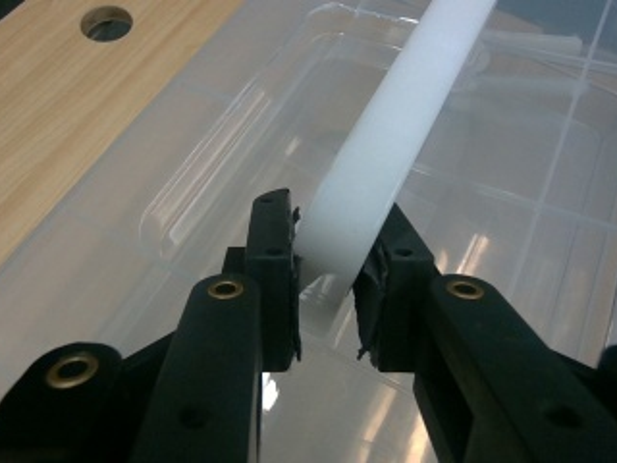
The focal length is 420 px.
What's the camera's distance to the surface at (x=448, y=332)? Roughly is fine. Around 0.07 m
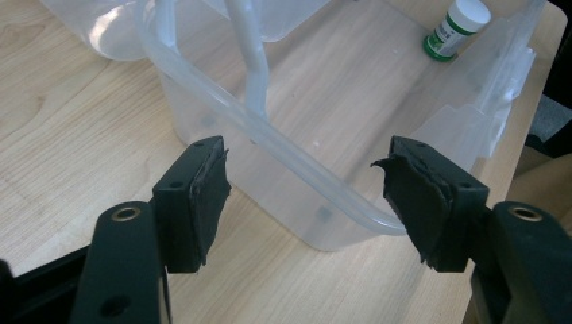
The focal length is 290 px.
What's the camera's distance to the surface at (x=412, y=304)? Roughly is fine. Around 0.21 m
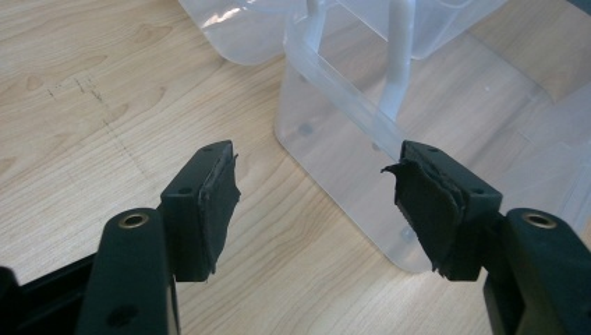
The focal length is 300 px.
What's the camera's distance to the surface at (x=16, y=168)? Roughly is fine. Around 0.21 m
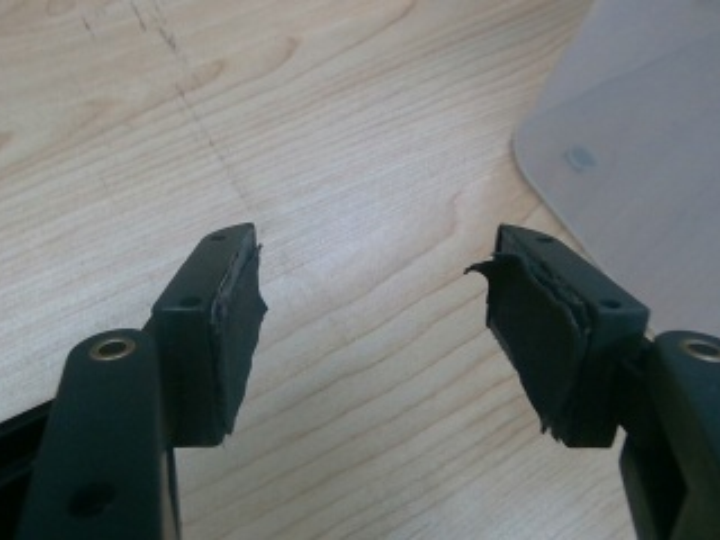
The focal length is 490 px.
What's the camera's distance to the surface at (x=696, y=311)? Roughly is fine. Around 0.16 m
